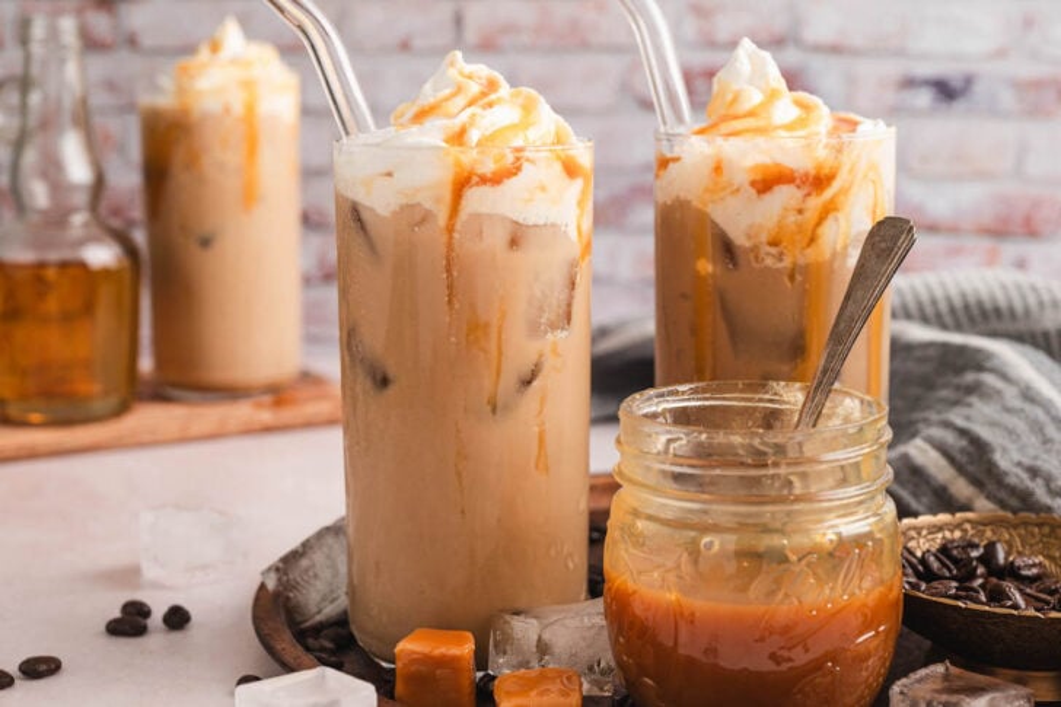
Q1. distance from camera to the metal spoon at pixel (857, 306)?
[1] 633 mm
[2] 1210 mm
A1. [1] 633 mm

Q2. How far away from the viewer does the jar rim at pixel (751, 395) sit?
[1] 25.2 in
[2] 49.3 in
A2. [1] 25.2 in

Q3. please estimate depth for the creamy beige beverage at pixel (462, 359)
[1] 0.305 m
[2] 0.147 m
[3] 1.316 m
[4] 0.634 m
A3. [4] 0.634 m

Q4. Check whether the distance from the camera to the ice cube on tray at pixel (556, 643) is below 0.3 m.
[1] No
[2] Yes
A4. [1] No

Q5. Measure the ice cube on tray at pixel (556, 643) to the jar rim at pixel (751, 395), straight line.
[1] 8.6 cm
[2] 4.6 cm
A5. [1] 8.6 cm

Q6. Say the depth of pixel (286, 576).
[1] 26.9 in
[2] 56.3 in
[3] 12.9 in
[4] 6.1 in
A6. [1] 26.9 in

